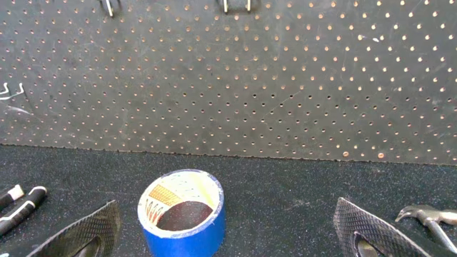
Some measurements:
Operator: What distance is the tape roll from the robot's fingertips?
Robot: 8.1 inches
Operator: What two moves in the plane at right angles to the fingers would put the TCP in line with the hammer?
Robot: right 8.8 inches and down 5.2 inches
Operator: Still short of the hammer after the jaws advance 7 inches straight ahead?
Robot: no
